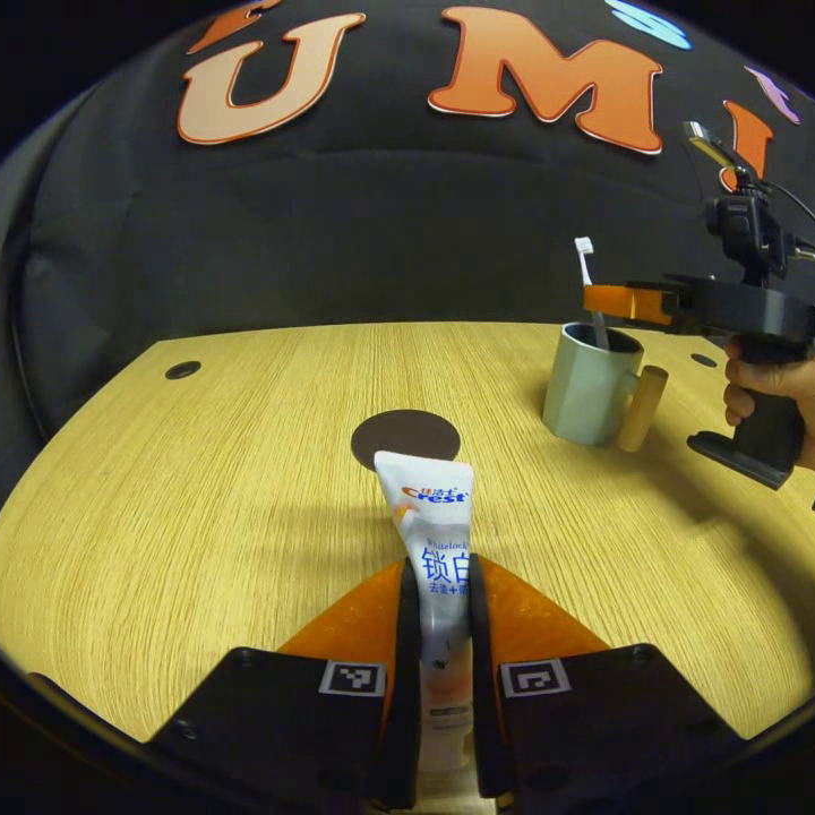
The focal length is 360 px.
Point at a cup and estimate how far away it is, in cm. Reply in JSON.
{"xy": [590, 411], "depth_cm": 31.6}
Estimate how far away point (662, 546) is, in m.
0.230
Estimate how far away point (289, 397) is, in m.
0.397
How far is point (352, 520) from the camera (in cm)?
25.2
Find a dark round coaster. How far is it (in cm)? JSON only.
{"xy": [403, 431], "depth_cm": 34.9}
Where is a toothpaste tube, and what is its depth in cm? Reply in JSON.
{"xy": [423, 482], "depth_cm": 14.9}
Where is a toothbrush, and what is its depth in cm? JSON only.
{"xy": [600, 329], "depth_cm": 28.7}
